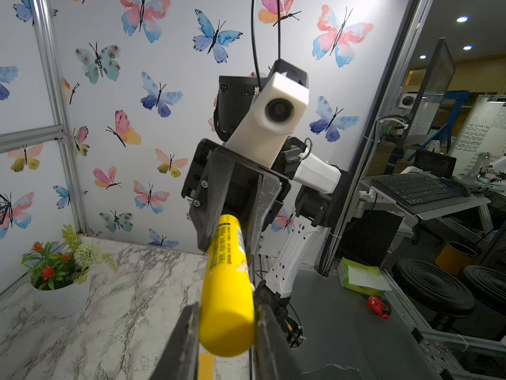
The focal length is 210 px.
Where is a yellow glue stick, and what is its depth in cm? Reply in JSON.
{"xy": [227, 321], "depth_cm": 8.3}
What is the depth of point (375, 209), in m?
0.775
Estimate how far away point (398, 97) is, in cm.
62.1
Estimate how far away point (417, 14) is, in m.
0.547
